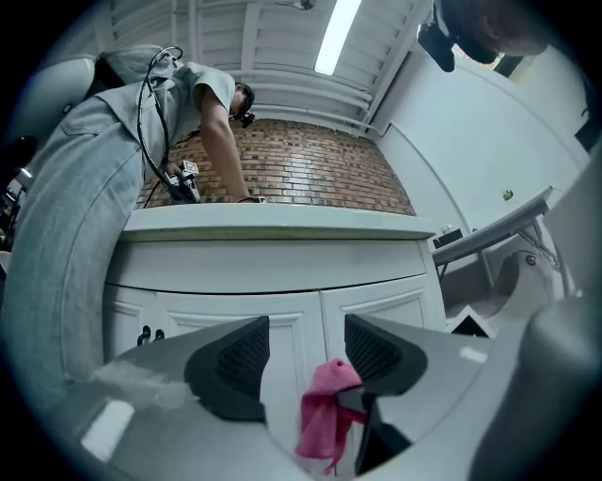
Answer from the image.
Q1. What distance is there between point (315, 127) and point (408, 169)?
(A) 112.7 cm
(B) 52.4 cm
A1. (A) 112.7 cm

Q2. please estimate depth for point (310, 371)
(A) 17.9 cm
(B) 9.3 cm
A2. (A) 17.9 cm

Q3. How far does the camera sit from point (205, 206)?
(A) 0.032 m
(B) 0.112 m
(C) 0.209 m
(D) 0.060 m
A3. (C) 0.209 m

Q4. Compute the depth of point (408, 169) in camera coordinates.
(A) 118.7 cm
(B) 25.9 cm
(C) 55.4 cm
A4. (A) 118.7 cm

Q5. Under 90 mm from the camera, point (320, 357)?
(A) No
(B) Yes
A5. (A) No

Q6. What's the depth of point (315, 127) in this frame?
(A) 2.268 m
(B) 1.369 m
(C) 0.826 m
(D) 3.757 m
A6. (B) 1.369 m

